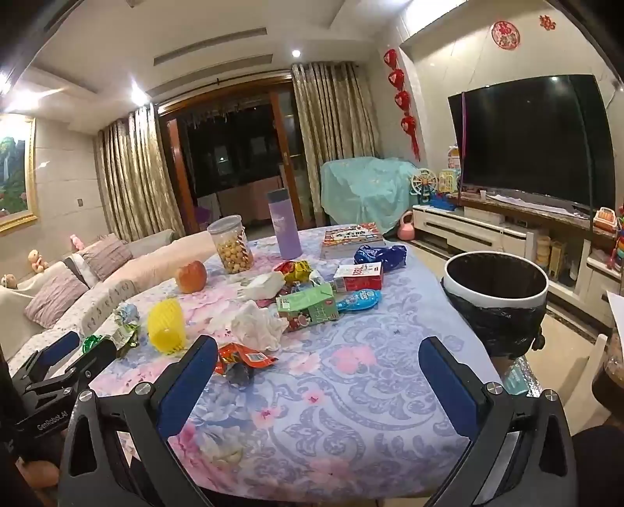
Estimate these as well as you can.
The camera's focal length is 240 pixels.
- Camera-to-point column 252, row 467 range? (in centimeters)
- It's roughly 16.1 cm from the lens.
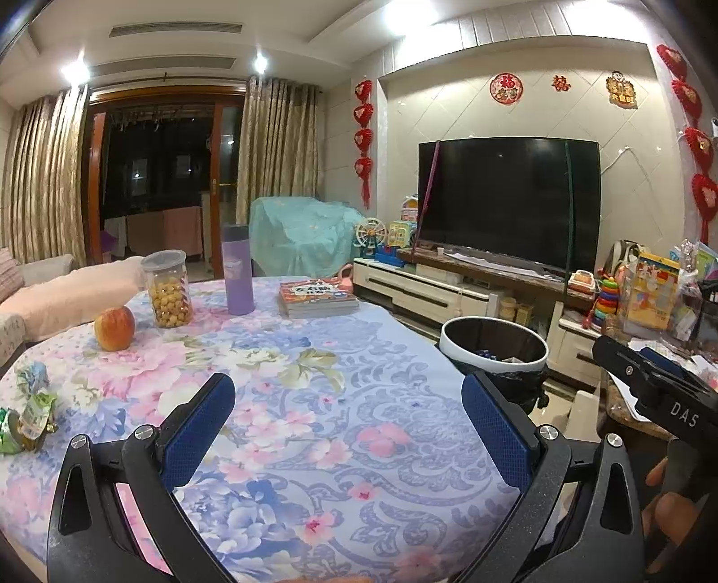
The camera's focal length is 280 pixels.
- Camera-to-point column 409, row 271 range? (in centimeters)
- It's roughly 179.0 cm from the lens.
